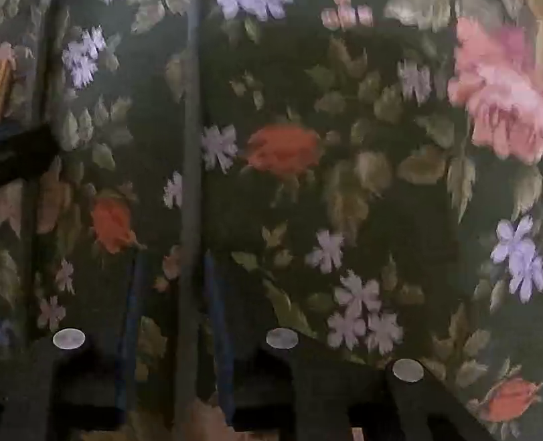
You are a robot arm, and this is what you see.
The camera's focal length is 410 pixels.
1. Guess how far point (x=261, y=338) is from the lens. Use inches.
3.3 in.
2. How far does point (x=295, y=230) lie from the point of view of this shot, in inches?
5.1 in.
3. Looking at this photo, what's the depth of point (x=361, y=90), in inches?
5.3 in.
